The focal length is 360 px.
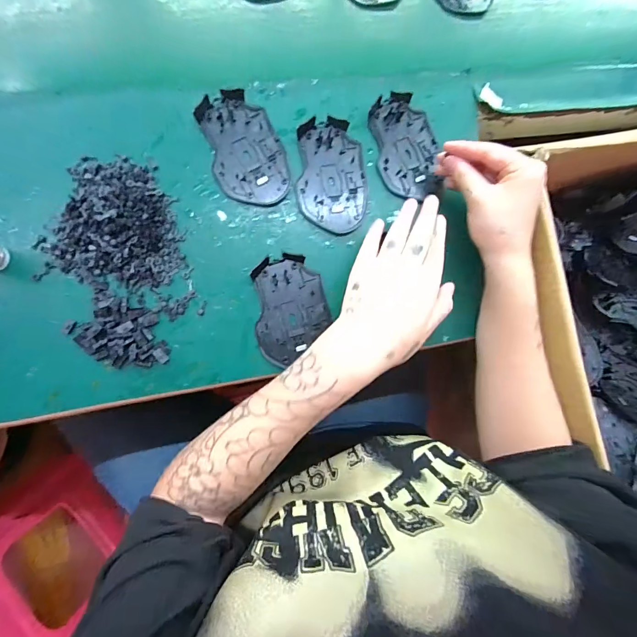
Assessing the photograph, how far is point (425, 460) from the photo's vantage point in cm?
34.5

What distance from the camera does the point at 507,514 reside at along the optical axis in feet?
0.87

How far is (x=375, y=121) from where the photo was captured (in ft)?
1.27

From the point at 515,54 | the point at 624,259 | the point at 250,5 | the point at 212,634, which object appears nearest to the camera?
the point at 212,634

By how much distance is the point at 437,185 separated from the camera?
0.39 metres

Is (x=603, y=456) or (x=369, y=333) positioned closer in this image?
(x=369, y=333)

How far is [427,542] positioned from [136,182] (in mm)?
387

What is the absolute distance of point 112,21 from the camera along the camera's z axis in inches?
13.94

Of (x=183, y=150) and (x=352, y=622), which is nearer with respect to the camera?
(x=352, y=622)

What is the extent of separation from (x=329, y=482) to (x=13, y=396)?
30.4 centimetres

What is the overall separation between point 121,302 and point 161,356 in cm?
6.2

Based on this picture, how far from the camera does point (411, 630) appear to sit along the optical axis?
204 millimetres

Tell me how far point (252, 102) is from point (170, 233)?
0.521 feet

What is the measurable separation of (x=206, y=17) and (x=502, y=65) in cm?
33.6

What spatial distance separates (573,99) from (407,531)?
0.53 meters

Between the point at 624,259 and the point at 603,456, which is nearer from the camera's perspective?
the point at 603,456

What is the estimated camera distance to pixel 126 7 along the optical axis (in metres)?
0.36

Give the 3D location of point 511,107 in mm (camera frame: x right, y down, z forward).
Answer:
(222, -243, 414)

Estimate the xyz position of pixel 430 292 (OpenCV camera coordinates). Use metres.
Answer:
(0.096, -0.022, 0.309)

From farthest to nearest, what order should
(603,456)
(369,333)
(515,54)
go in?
(515,54) > (603,456) > (369,333)

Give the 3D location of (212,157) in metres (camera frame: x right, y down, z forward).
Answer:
(-0.106, -0.160, 0.359)

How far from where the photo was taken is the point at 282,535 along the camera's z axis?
0.29 metres

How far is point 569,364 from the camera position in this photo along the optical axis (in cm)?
34.2
